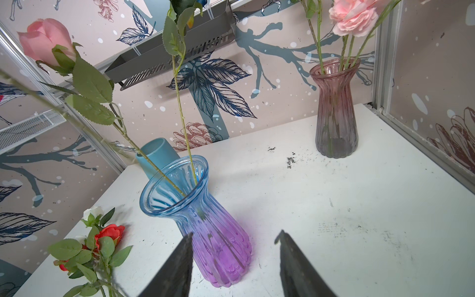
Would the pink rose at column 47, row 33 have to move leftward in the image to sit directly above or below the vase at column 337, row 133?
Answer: no
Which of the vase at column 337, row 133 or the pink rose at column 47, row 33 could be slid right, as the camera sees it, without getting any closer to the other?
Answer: the vase
